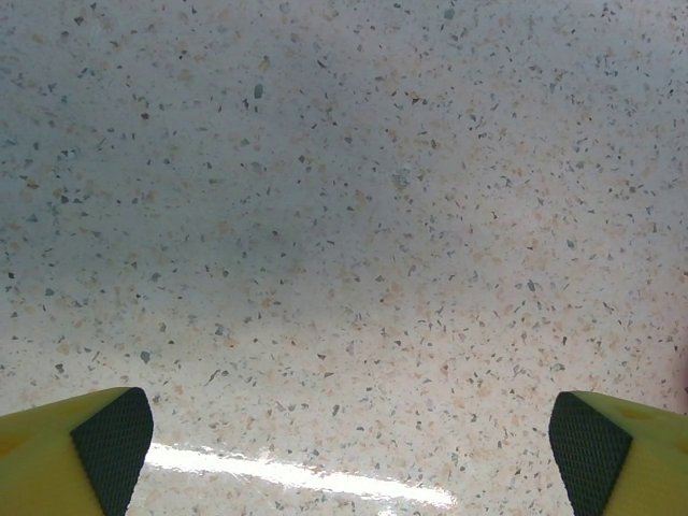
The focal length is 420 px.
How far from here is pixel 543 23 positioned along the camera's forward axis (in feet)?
0.59

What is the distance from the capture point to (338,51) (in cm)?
16.2

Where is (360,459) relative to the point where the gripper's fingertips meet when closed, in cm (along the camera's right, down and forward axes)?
(0.5, 4.6, 7.2)

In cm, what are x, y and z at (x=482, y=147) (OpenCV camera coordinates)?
(5.8, -4.6, 17.4)

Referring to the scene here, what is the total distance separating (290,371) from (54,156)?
113mm

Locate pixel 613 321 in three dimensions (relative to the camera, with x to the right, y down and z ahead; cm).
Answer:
(12.2, 2.9, 18.7)

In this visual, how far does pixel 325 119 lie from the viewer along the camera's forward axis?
0.528ft

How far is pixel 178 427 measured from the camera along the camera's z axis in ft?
0.50

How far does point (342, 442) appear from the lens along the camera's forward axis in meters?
0.16

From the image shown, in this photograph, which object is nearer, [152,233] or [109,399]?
[109,399]

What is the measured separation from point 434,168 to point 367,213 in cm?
3.4

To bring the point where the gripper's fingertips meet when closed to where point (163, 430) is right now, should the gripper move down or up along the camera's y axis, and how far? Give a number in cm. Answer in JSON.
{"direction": "down", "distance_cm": 2.8}

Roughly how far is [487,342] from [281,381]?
8.6cm

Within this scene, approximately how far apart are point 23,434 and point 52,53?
5.19 inches

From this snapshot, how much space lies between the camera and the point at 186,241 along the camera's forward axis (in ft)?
0.50

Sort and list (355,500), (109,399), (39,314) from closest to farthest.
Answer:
1. (109,399)
2. (39,314)
3. (355,500)

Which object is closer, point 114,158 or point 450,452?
point 114,158

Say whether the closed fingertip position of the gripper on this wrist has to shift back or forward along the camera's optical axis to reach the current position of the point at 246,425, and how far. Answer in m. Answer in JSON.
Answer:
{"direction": "forward", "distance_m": 0.063}

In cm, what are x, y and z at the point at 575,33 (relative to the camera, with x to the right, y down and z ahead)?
(10.2, -9.8, 18.2)

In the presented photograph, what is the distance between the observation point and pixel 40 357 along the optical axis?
143 mm

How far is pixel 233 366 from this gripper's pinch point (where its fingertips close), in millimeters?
75

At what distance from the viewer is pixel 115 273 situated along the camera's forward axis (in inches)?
5.79

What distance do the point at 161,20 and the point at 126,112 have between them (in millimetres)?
36

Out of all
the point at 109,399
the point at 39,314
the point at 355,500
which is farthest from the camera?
the point at 355,500

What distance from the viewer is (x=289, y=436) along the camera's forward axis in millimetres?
159

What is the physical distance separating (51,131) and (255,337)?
10.1 cm
